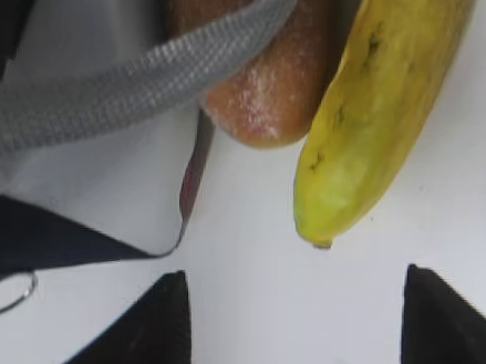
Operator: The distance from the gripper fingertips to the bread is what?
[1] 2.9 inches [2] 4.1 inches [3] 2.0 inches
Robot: [2] 4.1 inches
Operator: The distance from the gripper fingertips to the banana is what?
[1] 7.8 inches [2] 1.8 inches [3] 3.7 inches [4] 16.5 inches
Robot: [3] 3.7 inches
